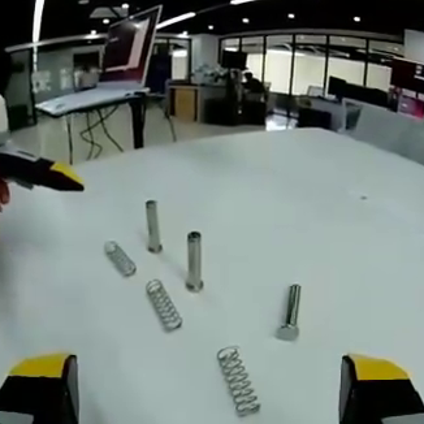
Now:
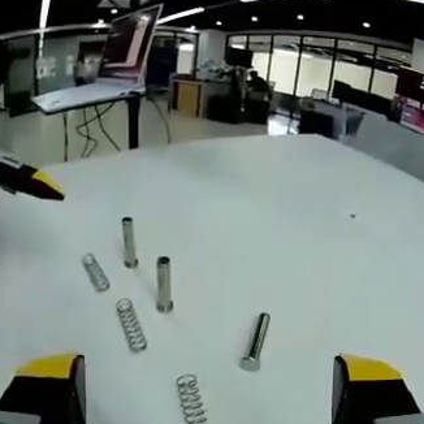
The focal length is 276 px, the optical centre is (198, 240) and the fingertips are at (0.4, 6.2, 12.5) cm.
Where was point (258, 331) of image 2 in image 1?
[292, 301]
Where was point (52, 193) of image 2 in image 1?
[72, 184]
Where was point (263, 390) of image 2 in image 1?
[304, 357]
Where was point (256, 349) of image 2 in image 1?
[292, 318]
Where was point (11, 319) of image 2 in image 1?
[32, 312]
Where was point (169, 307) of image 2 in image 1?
[200, 286]
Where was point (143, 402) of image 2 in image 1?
[184, 380]
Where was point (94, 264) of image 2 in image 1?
[117, 251]
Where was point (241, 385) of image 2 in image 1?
[281, 354]
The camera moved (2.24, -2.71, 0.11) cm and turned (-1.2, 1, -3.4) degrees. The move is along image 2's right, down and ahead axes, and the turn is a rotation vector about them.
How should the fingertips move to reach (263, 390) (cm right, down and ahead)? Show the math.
Same point in image 1: (304, 357)
Lens distortion: too large to triangulate
Estimated depth ≈ 19.0 cm
Right of the camera ≈ 5.1 cm
Down from the camera ≈ 11.8 cm
From the fingertips = (right, down, depth) − fingertips = (5.1, 11.8, 19.0) − (0.4, 6.2, 12.5) = (4.7, 5.6, 6.5) cm
Is that point where the fingertips would close? no
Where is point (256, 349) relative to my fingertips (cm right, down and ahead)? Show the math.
Same point in image 1: (292, 318)
Lens distortion: too large to triangulate
Estimated depth ≈ 21.8 cm
Right of the camera ≈ 4.9 cm
Down from the camera ≈ 9.2 cm
From the fingertips = (right, down, depth) − fingertips = (4.9, 9.2, 21.8) − (0.4, 6.2, 12.5) = (4.5, 3.0, 9.3) cm
Is that point where the fingertips would close? no
